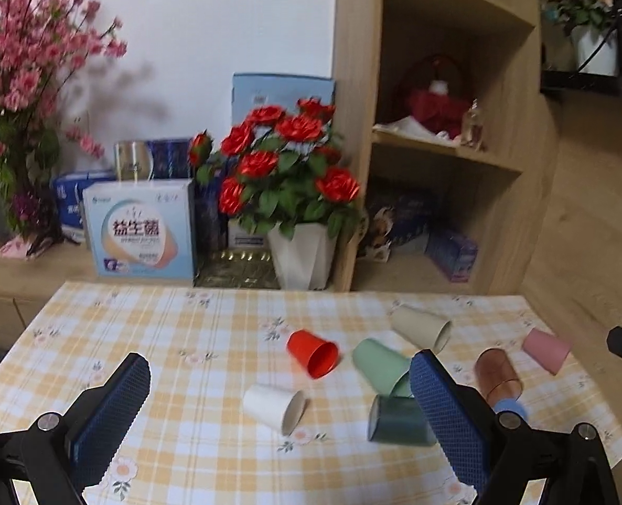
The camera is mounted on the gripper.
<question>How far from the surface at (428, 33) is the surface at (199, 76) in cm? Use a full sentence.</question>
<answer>A string stretched from the surface at (199, 76) to the surface at (428, 33) would measure 69.9 cm.</answer>
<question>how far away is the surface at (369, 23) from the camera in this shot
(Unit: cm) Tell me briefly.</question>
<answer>The depth at the surface at (369, 23) is 50.0 cm.</answer>
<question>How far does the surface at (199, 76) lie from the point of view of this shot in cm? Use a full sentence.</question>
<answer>The distance between the lens and the surface at (199, 76) is 80.4 cm.</answer>
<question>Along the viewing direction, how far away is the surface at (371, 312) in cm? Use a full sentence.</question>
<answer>The image puts the surface at (371, 312) at a depth of 67.3 cm.</answer>
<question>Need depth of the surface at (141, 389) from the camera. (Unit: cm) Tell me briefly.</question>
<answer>The surface at (141, 389) is at a depth of 9.2 cm.</answer>
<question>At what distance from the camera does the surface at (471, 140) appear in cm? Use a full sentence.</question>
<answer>Seen from the camera, the surface at (471, 140) lies at a depth of 70.9 cm.</answer>
